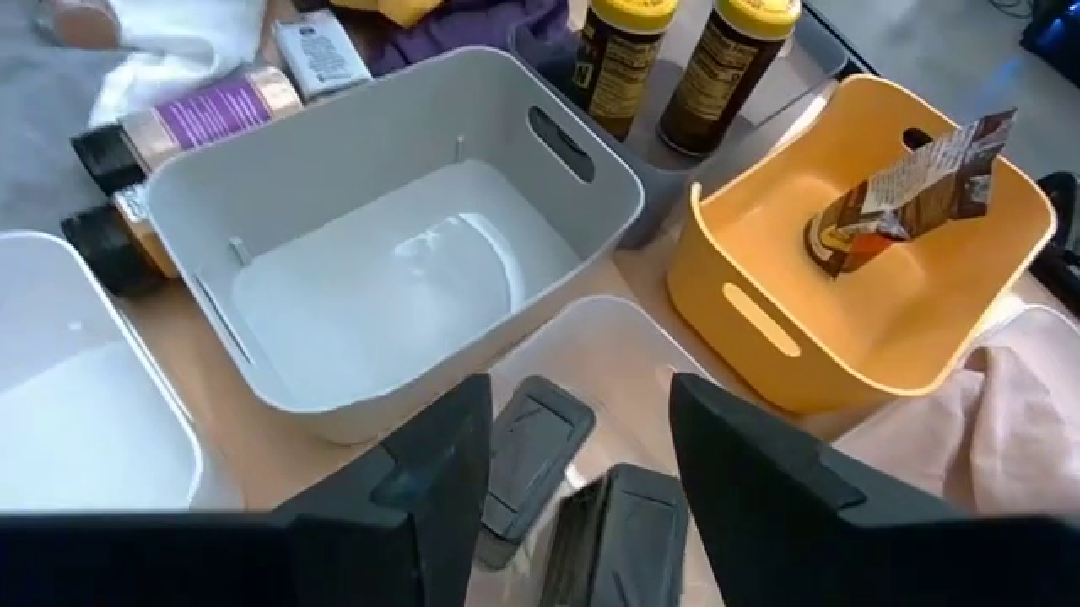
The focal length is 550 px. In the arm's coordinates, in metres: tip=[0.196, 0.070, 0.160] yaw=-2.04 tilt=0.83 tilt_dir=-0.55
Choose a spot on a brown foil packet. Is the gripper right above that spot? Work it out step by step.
Brown foil packet: at (932, 191)
Where the gripper would land: (539, 473)
Gap right in the picture ≈ 0.214 m
Gap up in the picture ≈ 0.155 m
Picture right, in the arm's axes = (cos(yaw), sin(yaw)) = (cos(-2.04), sin(-2.04)) = (-0.452, -0.892)
Picture up, in the arm's axes = (-sin(yaw), cos(yaw)) = (0.892, -0.452)
Move = gap right × picture right + gap up × picture up = 0.214 × (-0.452, -0.892) + 0.155 × (0.892, -0.452) = (0.042, -0.261) m
Goal = tip + move = (0.196, 0.070) + (0.042, -0.261) = (0.238, -0.191) m
Length of the move = √(0.042² + (-0.261)²) = 0.264 m
Lined up (within 0.02 m)? 0.264 ≥ 0.02, so no
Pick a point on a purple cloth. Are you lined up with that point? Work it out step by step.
Purple cloth: at (451, 27)
Where the gripper would land: (539, 473)
Gap right in the picture ≈ -0.057 m
Gap up in the picture ≈ 0.325 m
Picture right, in the arm's axes = (cos(yaw), sin(yaw)) = (cos(-2.04), sin(-2.04)) = (-0.452, -0.892)
Picture up, in the arm's axes = (-sin(yaw), cos(yaw)) = (0.892, -0.452)
Move = gap right × picture right + gap up × picture up = -0.057 × (-0.452, -0.892) + 0.325 × (0.892, -0.452) = (0.316, -0.096) m
Goal = tip + move = (0.196, 0.070) + (0.316, -0.096) = (0.512, -0.026) m
Length of the move = √(0.316² + (-0.096)²) = 0.330 m
Lined up (within 0.02 m)? 0.330 ≥ 0.02, so no
